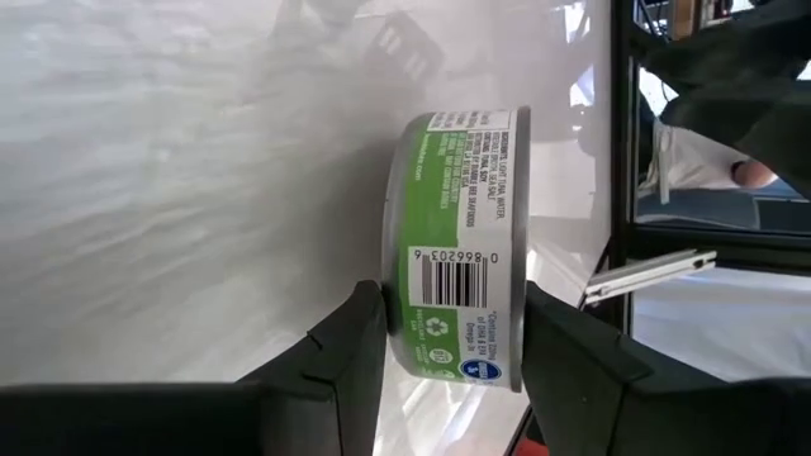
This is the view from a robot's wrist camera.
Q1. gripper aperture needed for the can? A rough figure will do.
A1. 3 centimetres

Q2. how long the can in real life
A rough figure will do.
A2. 7 centimetres

